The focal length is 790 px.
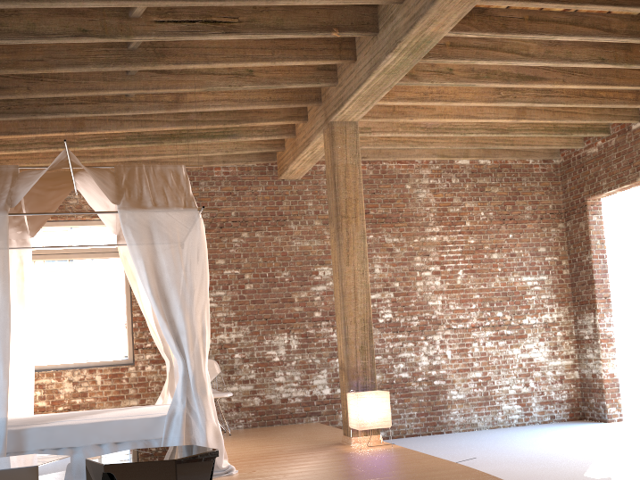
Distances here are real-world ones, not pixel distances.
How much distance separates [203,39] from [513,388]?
269 inches

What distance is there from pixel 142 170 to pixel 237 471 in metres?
2.78

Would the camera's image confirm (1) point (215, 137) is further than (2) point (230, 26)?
Yes

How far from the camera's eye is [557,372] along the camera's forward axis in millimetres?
10853

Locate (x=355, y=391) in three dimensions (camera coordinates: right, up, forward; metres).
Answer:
(0.34, -1.43, 7.39)

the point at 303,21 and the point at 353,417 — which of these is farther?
the point at 353,417

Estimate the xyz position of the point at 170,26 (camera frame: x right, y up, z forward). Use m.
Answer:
(-1.10, 1.57, 5.87)

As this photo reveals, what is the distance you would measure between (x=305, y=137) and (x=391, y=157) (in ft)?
7.44

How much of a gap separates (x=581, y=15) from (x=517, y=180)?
450cm

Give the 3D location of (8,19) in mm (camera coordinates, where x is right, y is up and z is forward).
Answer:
(-2188, 1543, 5587)

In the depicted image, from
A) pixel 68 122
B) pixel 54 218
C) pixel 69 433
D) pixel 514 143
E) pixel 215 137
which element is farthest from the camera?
pixel 514 143

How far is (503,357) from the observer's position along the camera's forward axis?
10685 mm

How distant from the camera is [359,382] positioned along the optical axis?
7411 mm

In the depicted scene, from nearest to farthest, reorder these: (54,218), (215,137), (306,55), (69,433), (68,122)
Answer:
(69,433) < (306,55) < (68,122) < (215,137) < (54,218)

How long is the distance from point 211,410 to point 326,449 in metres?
1.48

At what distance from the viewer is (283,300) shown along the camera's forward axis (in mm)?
10030

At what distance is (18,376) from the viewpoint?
7516mm

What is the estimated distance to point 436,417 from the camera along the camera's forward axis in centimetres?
1031

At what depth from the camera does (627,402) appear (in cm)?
1688

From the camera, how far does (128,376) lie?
9402mm

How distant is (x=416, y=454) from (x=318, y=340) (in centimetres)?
378

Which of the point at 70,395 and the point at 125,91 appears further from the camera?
the point at 70,395

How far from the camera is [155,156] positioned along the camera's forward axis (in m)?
9.25
